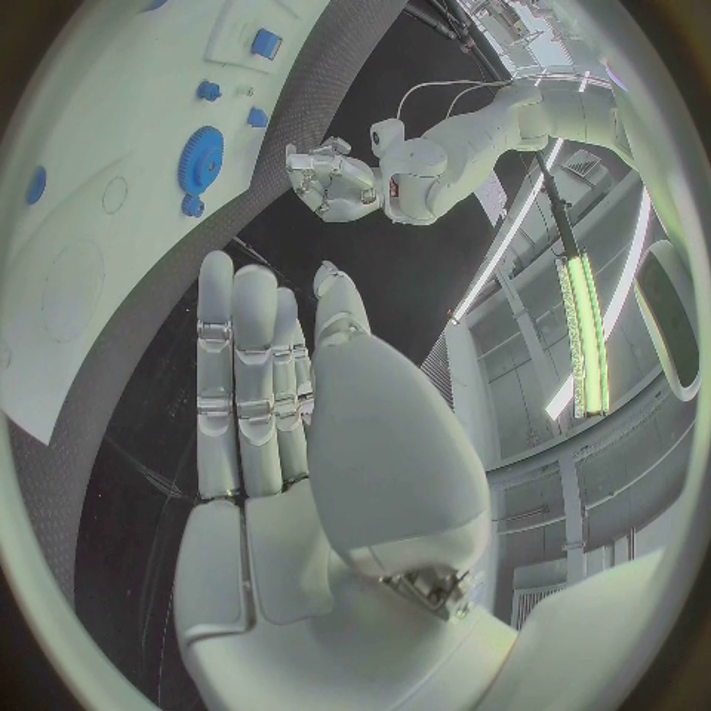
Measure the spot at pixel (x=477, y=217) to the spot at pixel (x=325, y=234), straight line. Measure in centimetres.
88.7 cm

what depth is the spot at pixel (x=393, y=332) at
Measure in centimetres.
120.0 cm

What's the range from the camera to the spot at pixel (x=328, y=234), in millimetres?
942 mm

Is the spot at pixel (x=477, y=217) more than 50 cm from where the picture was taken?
yes

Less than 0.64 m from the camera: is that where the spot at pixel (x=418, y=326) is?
no

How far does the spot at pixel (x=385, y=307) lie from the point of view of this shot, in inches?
44.3 in

